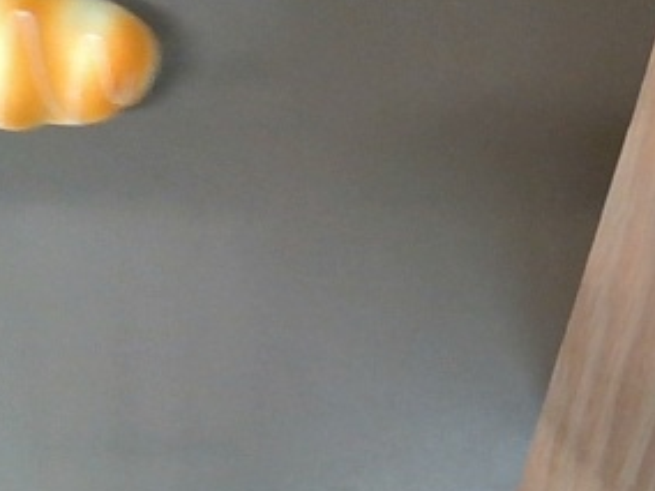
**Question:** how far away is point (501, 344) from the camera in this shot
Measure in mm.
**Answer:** roughly 416 millimetres

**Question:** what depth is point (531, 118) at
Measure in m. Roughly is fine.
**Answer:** roughly 0.36 metres

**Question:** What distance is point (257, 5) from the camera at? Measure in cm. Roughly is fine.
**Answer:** roughly 32 centimetres

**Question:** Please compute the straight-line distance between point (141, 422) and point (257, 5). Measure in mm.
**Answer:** roughly 193 millimetres

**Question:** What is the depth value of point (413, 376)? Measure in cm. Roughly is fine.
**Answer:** roughly 42 centimetres

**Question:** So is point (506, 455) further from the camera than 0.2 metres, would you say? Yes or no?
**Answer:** yes

